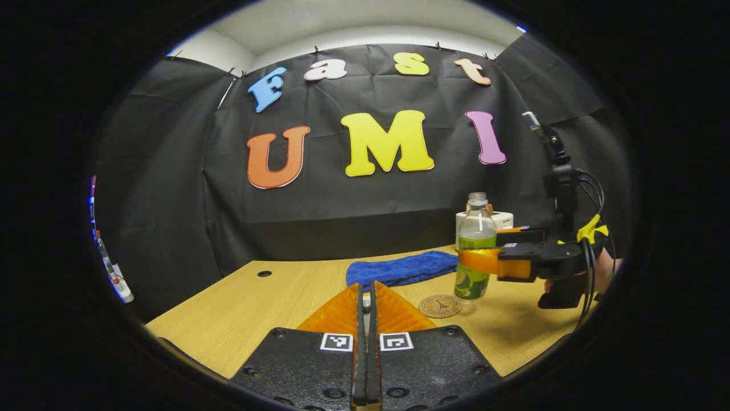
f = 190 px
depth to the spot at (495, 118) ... 23.9 in
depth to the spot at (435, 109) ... 25.0 in
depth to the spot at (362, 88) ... 25.8 in
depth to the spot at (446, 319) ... 9.4 in
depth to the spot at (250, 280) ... 17.7 in
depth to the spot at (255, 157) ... 26.4 in
